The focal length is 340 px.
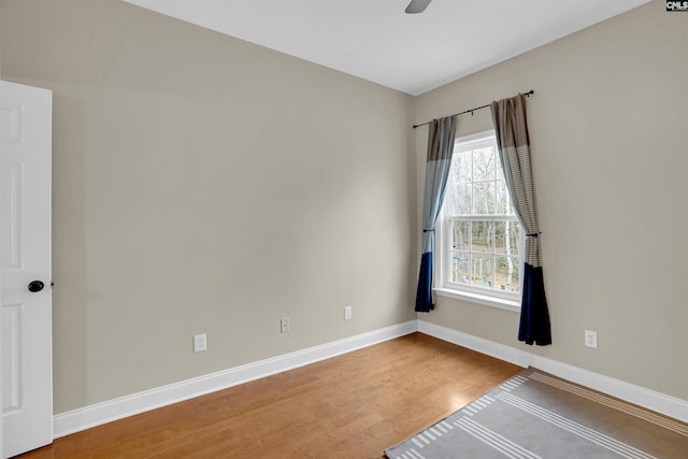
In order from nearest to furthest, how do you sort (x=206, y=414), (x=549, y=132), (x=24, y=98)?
(x=24, y=98)
(x=206, y=414)
(x=549, y=132)

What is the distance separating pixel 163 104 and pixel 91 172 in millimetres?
663

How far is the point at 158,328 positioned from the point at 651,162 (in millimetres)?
3564

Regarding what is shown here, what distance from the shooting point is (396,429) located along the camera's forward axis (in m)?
2.13

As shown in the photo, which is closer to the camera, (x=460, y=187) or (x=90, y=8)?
(x=90, y=8)

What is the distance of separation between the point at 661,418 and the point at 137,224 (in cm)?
367

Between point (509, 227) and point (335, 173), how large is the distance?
1.71 meters

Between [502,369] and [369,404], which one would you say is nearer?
[369,404]

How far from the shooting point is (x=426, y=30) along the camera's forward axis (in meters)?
2.66

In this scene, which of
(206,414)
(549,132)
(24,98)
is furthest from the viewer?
(549,132)

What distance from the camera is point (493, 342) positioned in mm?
3230

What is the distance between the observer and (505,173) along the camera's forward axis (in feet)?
9.86

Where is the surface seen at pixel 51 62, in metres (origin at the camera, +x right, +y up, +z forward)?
(-1.78, 1.01, 2.08)

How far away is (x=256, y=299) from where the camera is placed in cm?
284

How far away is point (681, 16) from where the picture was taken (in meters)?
2.19

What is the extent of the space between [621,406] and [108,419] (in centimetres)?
343

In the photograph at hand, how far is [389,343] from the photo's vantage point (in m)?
3.60

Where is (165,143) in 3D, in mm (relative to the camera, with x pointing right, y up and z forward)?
(-1270, 610, 2438)

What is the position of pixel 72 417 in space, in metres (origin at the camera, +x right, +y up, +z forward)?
(-1.67, -1.16, 2.12)

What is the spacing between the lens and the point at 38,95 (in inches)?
75.8

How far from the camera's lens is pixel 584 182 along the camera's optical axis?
2.63 metres

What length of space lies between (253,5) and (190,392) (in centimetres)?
279

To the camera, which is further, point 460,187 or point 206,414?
point 460,187
